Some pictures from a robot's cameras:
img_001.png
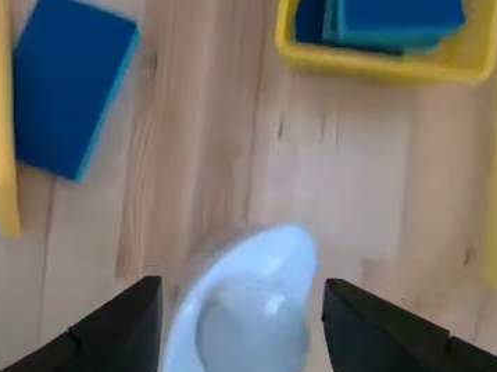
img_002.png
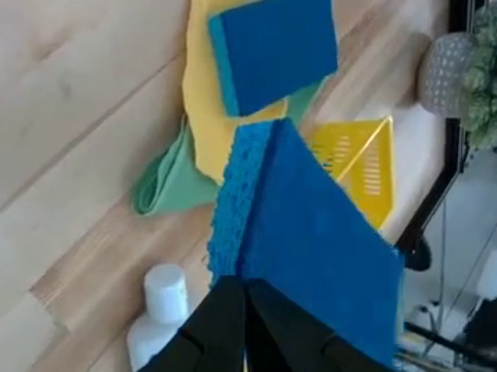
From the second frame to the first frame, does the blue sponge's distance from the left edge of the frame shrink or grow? shrink
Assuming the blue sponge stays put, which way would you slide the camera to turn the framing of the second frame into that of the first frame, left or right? right
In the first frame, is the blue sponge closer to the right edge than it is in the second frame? no
